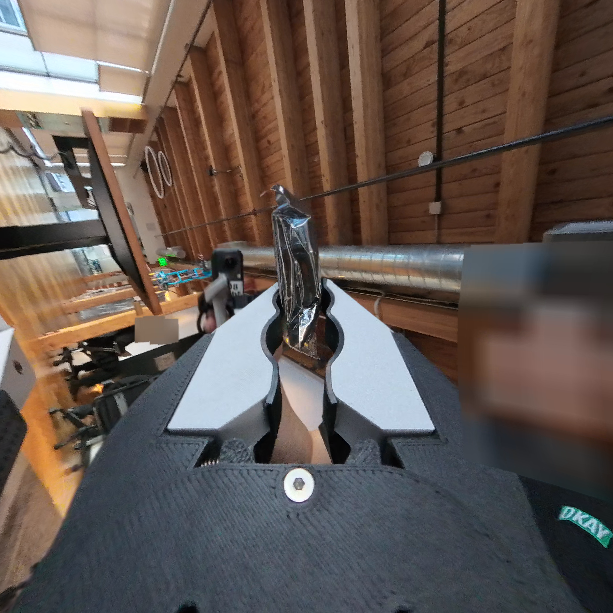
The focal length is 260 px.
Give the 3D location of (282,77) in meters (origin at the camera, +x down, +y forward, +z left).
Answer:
(-2.713, 3.050, 0.286)

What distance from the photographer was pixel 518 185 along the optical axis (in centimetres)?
165.4

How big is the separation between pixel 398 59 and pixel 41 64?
673.2 centimetres

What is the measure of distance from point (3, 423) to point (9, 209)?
5.690 m

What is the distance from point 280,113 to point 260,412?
392.1 centimetres

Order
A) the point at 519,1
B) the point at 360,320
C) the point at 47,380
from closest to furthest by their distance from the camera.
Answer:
1. the point at 360,320
2. the point at 519,1
3. the point at 47,380

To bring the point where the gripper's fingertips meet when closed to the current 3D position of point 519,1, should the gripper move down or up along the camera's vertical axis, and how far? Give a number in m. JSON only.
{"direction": "up", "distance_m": 1.677}

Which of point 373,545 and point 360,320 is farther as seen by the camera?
point 360,320

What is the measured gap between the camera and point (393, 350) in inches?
3.44

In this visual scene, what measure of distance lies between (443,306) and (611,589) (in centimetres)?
213.2

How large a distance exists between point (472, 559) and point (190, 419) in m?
0.063

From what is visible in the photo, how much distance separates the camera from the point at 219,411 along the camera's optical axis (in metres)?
0.068

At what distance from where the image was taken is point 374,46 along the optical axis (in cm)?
226.6

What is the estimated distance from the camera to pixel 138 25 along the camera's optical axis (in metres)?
3.996

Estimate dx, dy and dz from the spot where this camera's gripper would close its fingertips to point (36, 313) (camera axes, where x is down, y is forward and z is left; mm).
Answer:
(101, 3242, 3567)

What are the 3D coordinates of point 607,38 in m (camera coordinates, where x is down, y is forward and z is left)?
(-1.472, 1.412, -1.652)

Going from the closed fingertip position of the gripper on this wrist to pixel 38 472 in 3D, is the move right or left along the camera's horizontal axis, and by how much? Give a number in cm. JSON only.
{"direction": "left", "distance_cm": 208.5}

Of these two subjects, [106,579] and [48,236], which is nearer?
[106,579]

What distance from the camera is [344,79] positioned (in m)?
2.688

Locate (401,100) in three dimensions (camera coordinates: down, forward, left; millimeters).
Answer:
(-1857, 2321, -857)

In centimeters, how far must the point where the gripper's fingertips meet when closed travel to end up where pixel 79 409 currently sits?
420.4

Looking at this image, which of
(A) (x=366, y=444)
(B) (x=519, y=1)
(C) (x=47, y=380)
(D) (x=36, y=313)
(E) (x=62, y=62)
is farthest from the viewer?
(E) (x=62, y=62)

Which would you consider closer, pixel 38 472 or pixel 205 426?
pixel 205 426

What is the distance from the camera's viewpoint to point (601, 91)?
147.7 cm

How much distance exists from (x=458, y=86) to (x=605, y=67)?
81.6 cm

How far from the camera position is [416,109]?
224.2cm

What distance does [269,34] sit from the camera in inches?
115.65
